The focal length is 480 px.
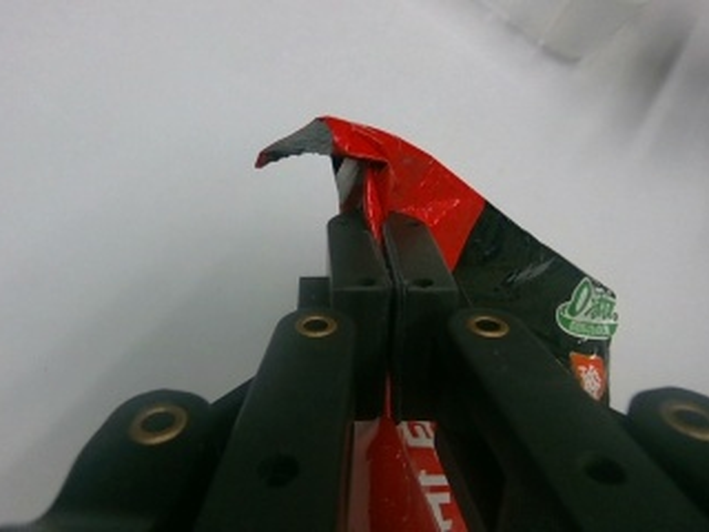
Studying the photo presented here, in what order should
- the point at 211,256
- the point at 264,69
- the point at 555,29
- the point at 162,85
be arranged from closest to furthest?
the point at 211,256, the point at 162,85, the point at 264,69, the point at 555,29

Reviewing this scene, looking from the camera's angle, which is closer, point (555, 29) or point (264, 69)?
point (264, 69)

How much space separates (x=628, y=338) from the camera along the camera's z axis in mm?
238

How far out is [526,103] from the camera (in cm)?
29.8

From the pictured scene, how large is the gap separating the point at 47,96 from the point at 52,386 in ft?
0.431

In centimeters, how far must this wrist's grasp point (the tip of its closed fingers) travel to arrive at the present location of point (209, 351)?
9.9

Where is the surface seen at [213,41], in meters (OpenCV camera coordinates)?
(-0.075, -0.119, 0.251)

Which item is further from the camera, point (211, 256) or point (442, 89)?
point (442, 89)

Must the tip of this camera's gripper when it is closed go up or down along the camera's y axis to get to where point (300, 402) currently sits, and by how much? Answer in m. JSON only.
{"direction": "down", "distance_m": 0.022}

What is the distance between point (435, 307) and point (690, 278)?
0.826 ft

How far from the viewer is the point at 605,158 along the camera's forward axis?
29.5 cm

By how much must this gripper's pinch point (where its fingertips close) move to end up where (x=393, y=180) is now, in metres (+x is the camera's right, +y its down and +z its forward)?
(0.008, -0.016, 0.010)

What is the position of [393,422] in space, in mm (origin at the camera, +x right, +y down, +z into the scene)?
(7, 29, 90)

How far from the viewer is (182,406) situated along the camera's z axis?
6.2cm

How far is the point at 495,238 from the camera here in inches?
5.22

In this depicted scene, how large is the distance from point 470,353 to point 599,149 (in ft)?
0.901

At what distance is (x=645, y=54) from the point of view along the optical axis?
362 millimetres

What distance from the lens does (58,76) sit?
216 millimetres

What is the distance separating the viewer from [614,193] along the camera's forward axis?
28.2 cm

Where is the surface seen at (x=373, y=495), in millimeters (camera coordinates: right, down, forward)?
(4, 44, 93)

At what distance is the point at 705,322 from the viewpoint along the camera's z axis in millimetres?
256

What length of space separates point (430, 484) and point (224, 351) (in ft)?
0.348

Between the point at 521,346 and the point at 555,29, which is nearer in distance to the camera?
the point at 521,346

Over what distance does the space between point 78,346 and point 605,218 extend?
266 millimetres

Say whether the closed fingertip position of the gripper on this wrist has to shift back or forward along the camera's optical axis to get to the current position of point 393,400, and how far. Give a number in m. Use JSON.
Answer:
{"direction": "back", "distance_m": 0.019}

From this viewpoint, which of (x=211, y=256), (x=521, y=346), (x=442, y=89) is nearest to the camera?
(x=521, y=346)
